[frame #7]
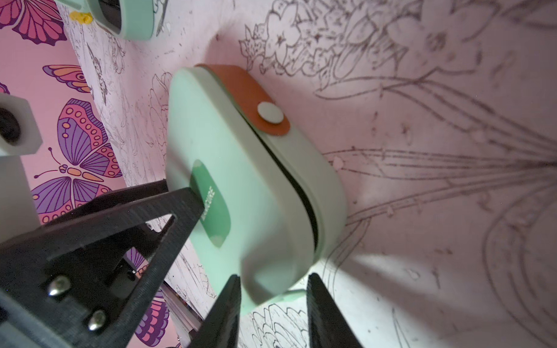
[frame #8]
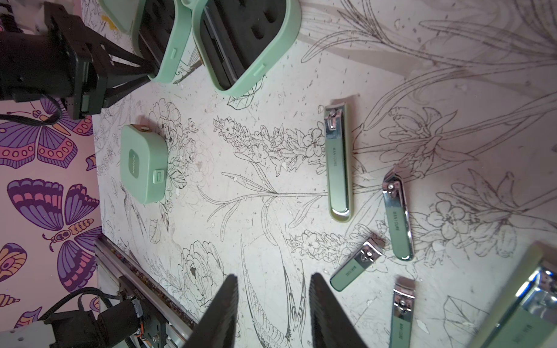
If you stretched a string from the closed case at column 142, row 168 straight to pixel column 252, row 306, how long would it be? 246 mm
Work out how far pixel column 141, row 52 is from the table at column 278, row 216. 316 mm
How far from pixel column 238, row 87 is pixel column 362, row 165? 132 mm
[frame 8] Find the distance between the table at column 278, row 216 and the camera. 207 mm
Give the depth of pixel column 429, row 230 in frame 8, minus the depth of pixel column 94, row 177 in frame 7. -329 mm
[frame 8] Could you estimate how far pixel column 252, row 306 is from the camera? 243 mm
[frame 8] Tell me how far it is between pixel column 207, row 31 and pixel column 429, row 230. 265 mm
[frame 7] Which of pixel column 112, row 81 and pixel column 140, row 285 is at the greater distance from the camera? Pixel column 112, row 81
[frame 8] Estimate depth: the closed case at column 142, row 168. 311 mm
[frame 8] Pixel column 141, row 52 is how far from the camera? 305 mm
